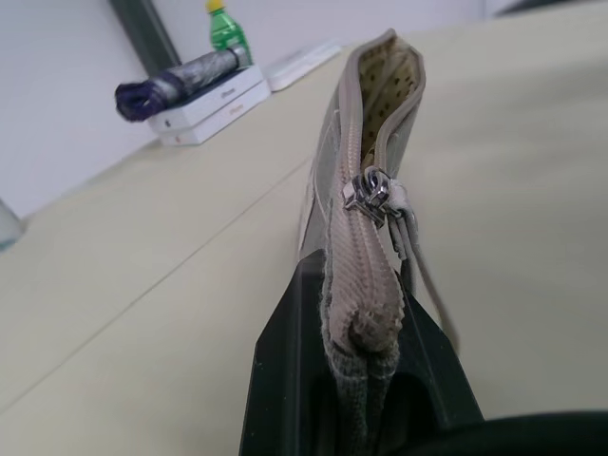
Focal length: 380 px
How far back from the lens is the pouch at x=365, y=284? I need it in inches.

2.4

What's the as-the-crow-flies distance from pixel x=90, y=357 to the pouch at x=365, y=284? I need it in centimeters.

22.7

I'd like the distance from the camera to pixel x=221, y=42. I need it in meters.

0.615

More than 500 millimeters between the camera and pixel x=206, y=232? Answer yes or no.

no

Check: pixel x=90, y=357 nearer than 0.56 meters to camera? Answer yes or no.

yes

